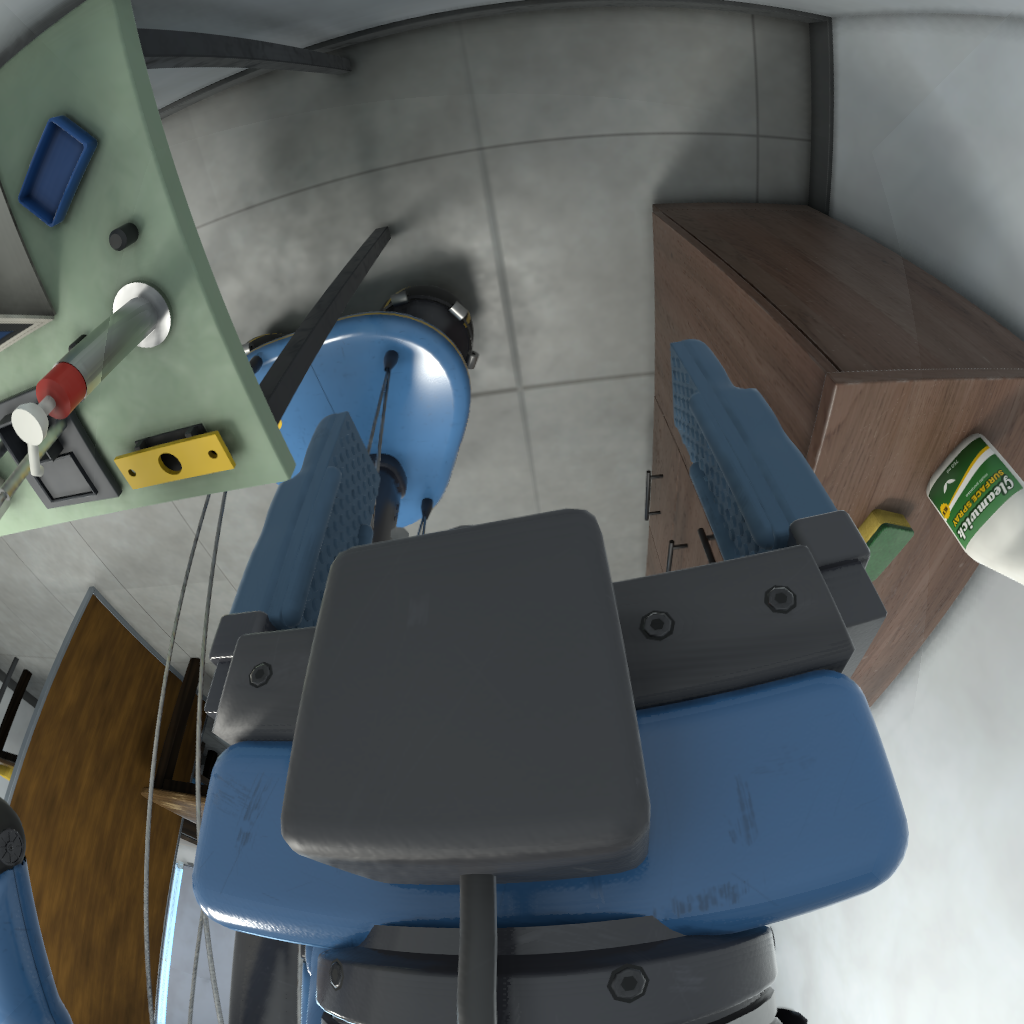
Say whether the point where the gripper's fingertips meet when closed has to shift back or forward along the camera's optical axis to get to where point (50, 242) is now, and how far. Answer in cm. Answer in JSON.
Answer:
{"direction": "forward", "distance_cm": 12.7}

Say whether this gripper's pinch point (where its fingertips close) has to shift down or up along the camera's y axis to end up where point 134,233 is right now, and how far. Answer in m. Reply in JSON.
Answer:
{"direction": "up", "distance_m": 0.181}

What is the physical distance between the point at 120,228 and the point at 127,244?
0.014 metres

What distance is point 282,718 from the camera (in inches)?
2.73

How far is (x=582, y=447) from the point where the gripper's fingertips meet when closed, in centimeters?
132.8

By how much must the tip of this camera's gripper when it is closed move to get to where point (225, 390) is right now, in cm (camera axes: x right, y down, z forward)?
(-24.6, -7.5, 24.8)

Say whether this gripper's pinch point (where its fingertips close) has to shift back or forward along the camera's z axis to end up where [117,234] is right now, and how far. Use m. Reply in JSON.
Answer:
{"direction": "forward", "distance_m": 0.123}

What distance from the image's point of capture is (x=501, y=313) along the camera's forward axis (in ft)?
3.871

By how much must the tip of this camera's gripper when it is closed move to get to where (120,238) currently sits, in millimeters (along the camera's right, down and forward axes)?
(-288, -172, 125)

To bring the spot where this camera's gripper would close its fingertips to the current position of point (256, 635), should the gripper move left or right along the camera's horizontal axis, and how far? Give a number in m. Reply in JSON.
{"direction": "left", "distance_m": 0.044}

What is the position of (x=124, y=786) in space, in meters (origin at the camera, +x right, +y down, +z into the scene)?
(-1.773, 1.256, 1.756)

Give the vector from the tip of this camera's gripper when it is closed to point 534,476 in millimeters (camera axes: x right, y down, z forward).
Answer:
(64, -73, 1373)

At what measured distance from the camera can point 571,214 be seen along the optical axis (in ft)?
3.335

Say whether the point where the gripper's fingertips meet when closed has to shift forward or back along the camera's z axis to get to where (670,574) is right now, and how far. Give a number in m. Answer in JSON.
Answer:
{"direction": "back", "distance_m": 0.082}

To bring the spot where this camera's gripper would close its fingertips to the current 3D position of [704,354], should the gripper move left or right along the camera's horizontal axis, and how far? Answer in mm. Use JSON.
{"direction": "right", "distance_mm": 50}

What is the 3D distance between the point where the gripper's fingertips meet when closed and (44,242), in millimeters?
455

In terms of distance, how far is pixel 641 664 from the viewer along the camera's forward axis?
0.065 m

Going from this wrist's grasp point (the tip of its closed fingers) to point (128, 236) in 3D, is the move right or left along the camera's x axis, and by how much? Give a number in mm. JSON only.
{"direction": "left", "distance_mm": 285}

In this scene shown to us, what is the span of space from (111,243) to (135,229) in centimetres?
2.2
